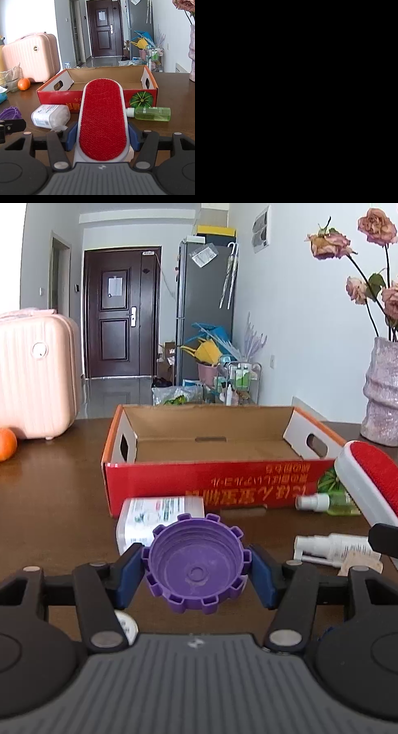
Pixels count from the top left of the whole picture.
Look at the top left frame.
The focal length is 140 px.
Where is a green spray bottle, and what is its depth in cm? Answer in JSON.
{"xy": [151, 114], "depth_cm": 30.4}
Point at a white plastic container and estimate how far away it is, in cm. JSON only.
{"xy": [48, 115], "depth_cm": 29.8}
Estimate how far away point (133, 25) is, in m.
2.722
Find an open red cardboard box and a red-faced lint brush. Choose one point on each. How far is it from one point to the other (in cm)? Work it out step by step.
Open red cardboard box: pixel (57, 95), depth ~ 35.5 cm
Red-faced lint brush: pixel (103, 119), depth ~ 13.2 cm
Difference in the image plane ~ 12.1 cm
Depth difference = 35.5 - 13.2 = 22.3 cm
Distance = sqrt(difference in the image plane**2 + depth difference**2) = sqrt(12.1**2 + 22.3**2) = 25.4 cm
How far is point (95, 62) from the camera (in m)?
4.240
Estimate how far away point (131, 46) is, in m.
2.933
